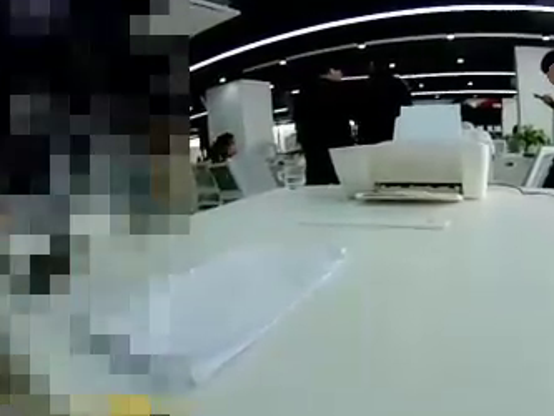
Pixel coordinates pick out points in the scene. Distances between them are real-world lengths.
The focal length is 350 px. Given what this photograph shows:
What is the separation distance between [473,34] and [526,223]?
5086mm

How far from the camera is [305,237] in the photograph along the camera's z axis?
2.031 feet

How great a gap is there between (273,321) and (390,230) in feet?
1.125

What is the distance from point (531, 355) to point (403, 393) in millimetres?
104

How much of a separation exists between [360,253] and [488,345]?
10.65 inches

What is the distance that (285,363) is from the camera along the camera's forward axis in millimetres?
247

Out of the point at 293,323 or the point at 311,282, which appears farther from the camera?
the point at 311,282

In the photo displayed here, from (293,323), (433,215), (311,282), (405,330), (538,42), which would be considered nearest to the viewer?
(405,330)

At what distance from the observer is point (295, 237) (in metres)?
0.629

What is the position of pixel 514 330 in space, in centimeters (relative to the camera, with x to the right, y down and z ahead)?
(18.8, 9.6, 22.2)

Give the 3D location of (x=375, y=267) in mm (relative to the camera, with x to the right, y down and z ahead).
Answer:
(121, 73, 417)

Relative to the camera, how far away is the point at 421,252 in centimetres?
44.6

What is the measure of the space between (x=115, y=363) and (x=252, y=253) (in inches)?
11.70

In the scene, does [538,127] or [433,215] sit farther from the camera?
[538,127]

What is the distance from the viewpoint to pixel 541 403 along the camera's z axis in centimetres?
13.9

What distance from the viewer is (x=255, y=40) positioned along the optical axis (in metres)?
4.599

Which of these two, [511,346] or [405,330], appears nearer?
[511,346]

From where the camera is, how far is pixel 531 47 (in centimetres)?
399.4

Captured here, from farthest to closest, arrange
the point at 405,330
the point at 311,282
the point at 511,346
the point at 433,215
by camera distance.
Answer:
1. the point at 433,215
2. the point at 311,282
3. the point at 405,330
4. the point at 511,346

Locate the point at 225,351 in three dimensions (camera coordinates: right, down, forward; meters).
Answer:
(-0.047, 0.116, 0.273)

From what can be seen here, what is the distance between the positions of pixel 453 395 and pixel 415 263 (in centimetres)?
25.1

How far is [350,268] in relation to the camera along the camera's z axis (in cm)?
42.5

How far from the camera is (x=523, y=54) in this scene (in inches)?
161.66
